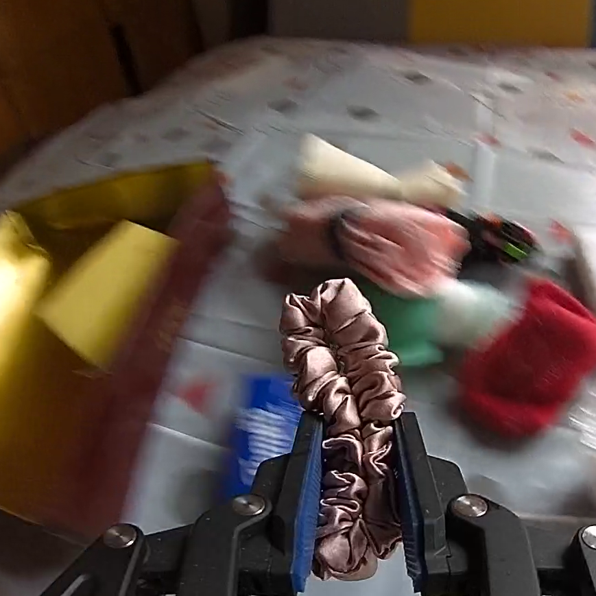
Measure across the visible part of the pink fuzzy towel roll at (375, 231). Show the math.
Physical span ≈ 4.2 cm
Opposite edges: (362, 274), (386, 200)
Span in pixels = √((386 − 362)² + (274 − 200)²) = 78 px
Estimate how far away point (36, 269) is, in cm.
32.9
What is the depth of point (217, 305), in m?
0.265
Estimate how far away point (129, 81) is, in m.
1.033
